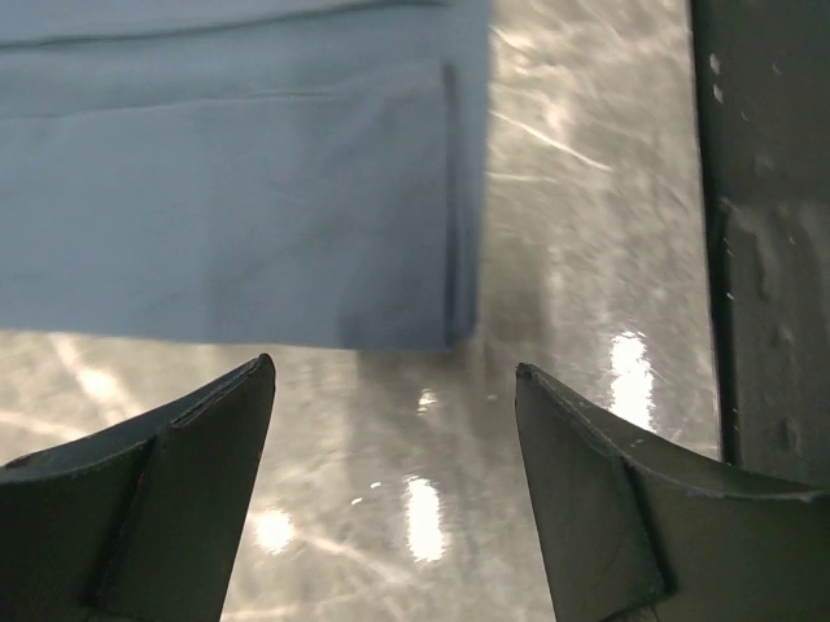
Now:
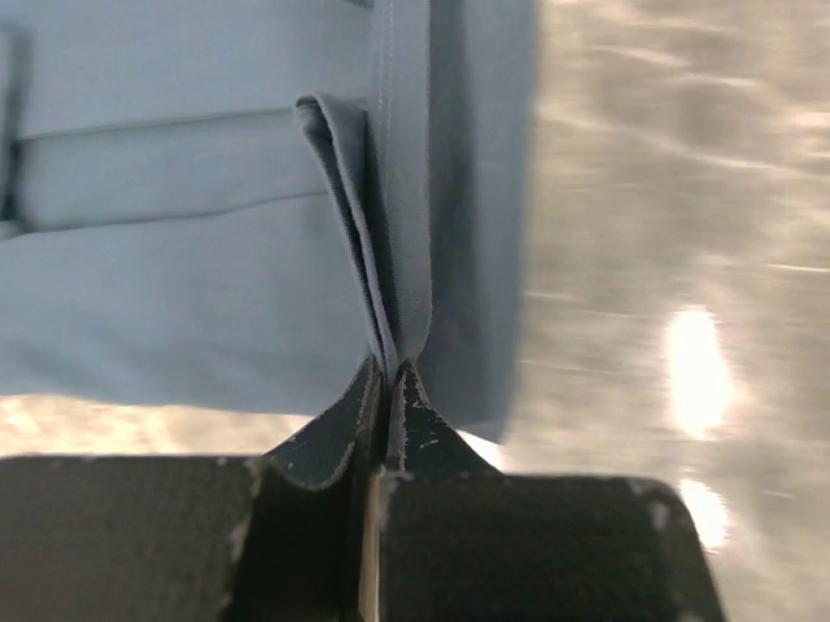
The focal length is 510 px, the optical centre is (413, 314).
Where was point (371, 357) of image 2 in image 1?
moved
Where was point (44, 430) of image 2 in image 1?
out of view
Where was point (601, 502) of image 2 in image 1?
on the gripper
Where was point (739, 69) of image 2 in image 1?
out of view
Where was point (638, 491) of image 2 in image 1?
on the gripper
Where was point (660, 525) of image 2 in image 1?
on the gripper
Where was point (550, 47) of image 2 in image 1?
out of view
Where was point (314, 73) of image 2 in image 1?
out of view
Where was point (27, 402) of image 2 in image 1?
out of view
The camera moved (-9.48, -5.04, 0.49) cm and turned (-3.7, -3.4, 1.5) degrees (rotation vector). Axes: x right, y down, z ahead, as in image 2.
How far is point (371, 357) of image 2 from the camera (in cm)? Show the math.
Match in image 1: it moved, so can't triangulate
Estimated depth ~ 14.5 cm
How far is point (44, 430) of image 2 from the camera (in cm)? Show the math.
Match in image 1: out of view, so can't triangulate
Estimated depth ~ 28.2 cm
